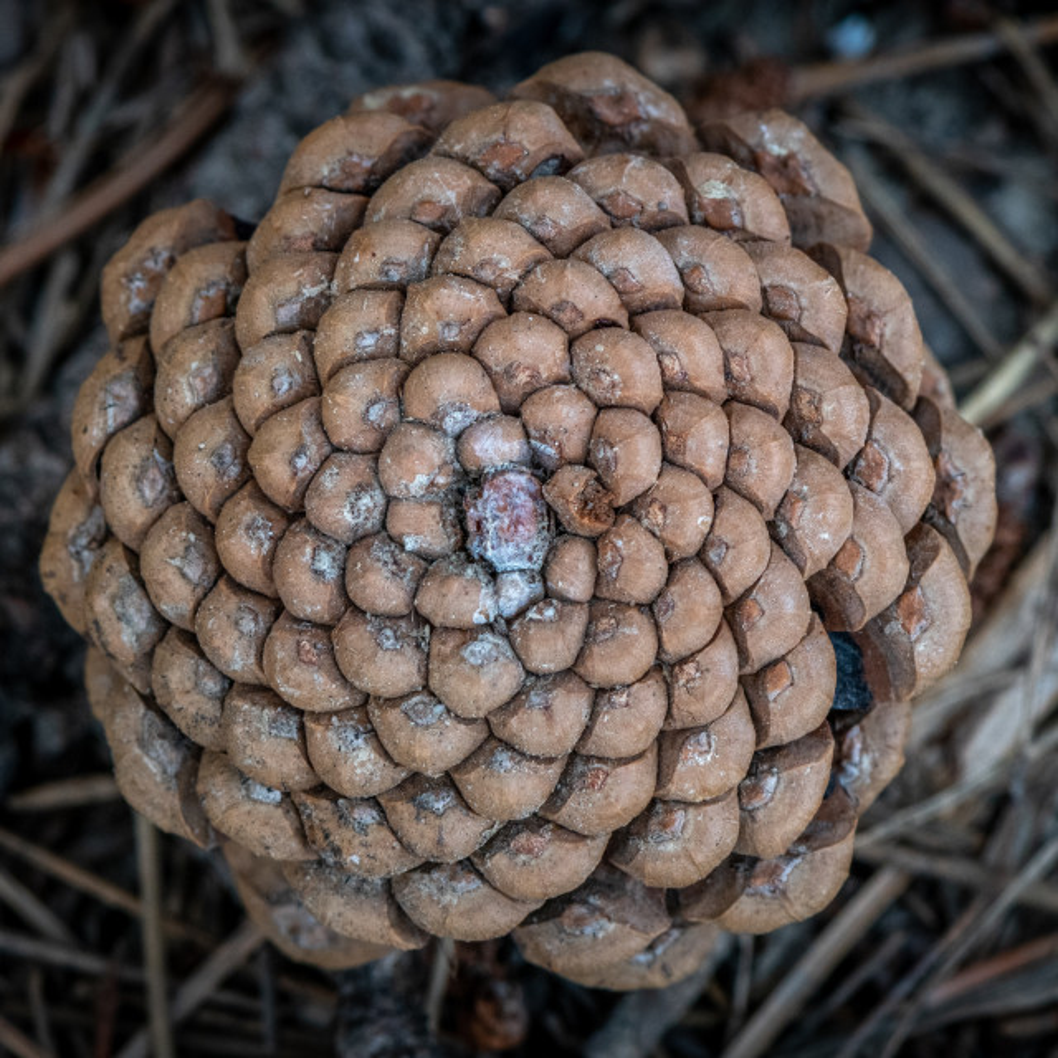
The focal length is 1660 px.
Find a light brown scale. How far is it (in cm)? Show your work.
Position in the image: (794, 174)
Opposite edges: (724, 118), (868, 242)
Apparent size = √((868 − 724)² + (242 − 118)²) = 190 px
Actual size ≈ 2.0 cm
Distance from the camera = focal length × actual size / apparent size = 1660 × 2.0 / 190 = 17.5 cm
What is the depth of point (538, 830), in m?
0.159
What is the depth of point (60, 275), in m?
0.225
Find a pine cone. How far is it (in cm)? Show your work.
Position in the image: (519, 524)
Opposite edges: (116, 756), (910, 306)
Apparent size = √((910 − 116)² + (756 − 306)²) = 913 px
Actual size ≈ 8.7 cm
Distance from the camera = focal length × actual size / apparent size = 1660 × 8.7 / 913 = 15.8 cm
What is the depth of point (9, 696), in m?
0.216
